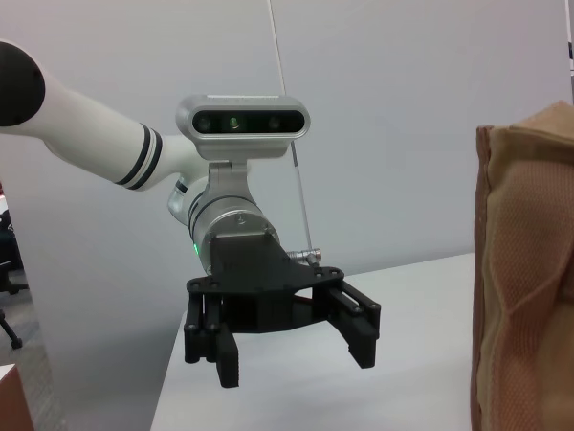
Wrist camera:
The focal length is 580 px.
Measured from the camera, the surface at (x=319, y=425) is 19.7in away.
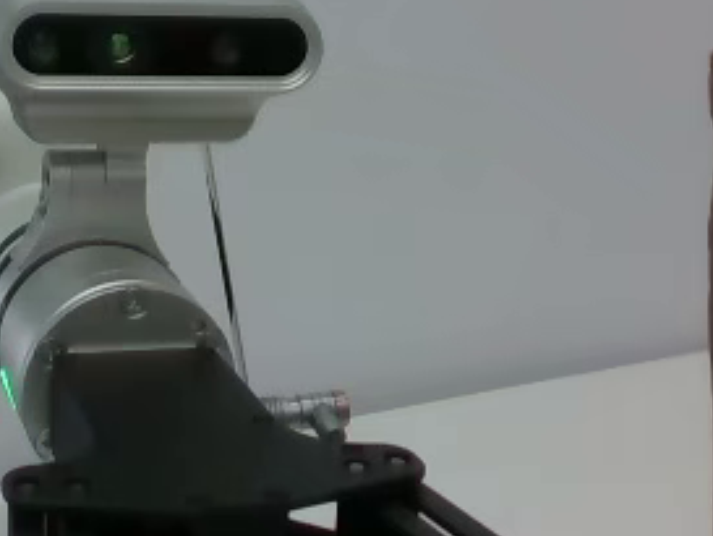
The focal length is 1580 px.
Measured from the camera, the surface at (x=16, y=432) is 33.7in away.
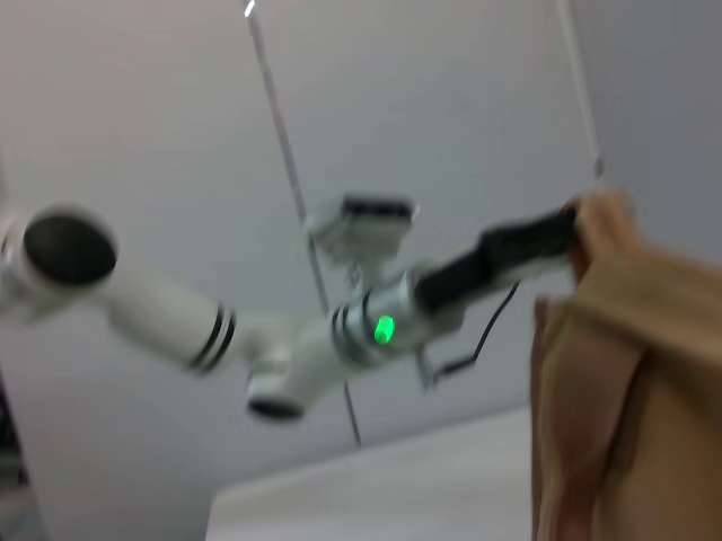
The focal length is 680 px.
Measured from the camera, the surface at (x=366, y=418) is 35.9in away.
